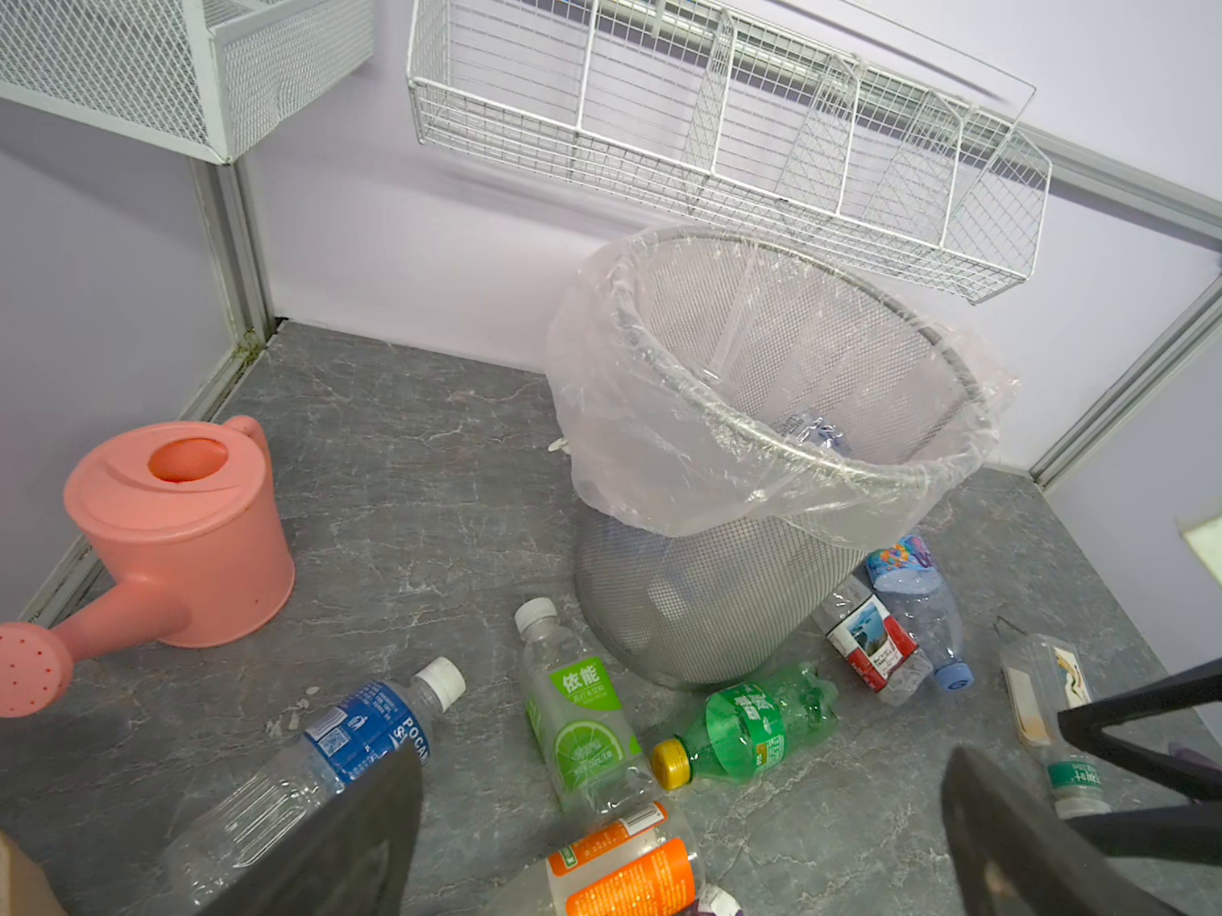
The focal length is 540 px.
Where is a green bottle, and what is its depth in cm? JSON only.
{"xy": [762, 719], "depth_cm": 41.0}
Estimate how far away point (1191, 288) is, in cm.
72.8
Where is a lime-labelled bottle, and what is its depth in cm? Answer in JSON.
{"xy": [585, 736], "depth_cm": 36.7}
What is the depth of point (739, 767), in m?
0.403
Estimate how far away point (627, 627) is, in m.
0.440
